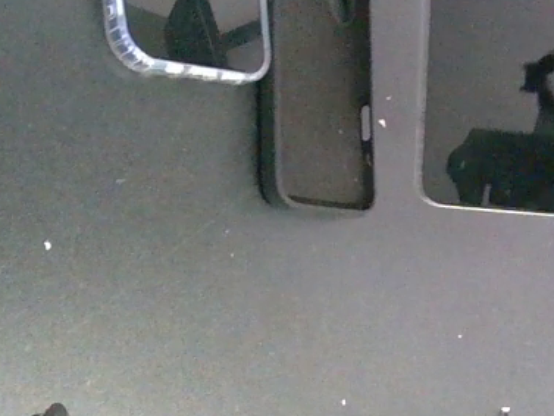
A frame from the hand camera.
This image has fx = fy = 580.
How far does the surface at 34,33 lie from the point of view of this shot, in meters? Format: JSON
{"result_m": 0.203}
What distance separates the surface at 34,33 from the surface at 246,360, in meters? Format: JSON
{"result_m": 0.151}
Which one is deeper in the image, the surface at 351,360 or the surface at 246,360? Format: JSON
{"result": "surface at 351,360"}
Compared to the surface at 168,19, how much farther from the lens is the surface at 376,353, in meters? Format: JSON
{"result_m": 0.089}
